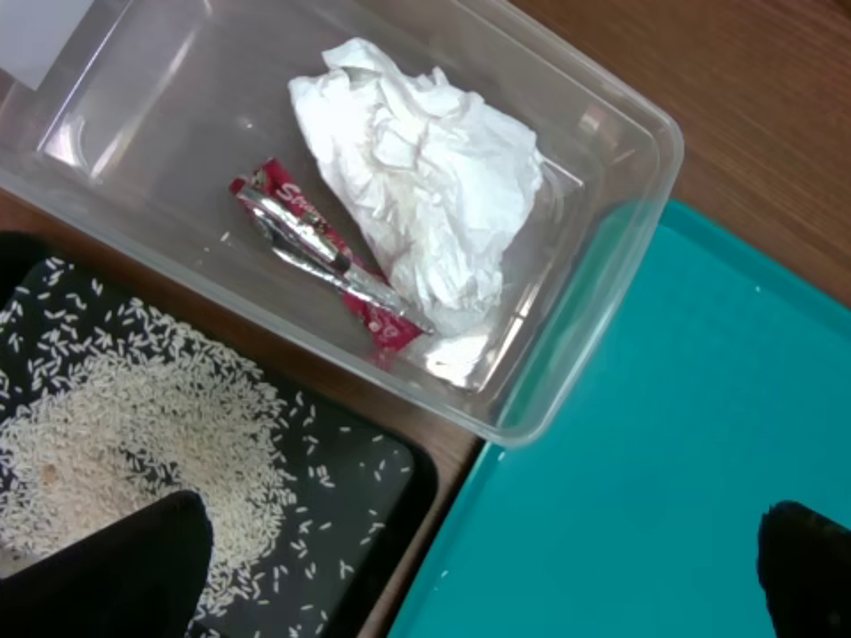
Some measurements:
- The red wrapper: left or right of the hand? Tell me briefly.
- With respect to the fingers, the red wrapper is located on the left.
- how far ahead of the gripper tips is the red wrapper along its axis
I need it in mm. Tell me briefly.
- Looking down the gripper's axis, the fingertips are behind the red wrapper by 233 mm.
